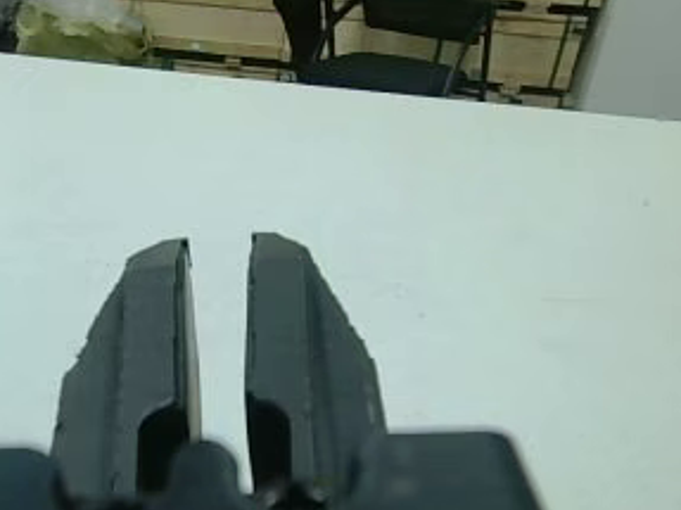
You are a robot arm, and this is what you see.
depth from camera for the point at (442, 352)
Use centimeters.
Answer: roughly 29.9 cm
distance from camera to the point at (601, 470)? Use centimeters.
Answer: roughly 24.7 cm
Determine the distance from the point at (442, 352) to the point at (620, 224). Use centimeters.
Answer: roughly 20.4 cm
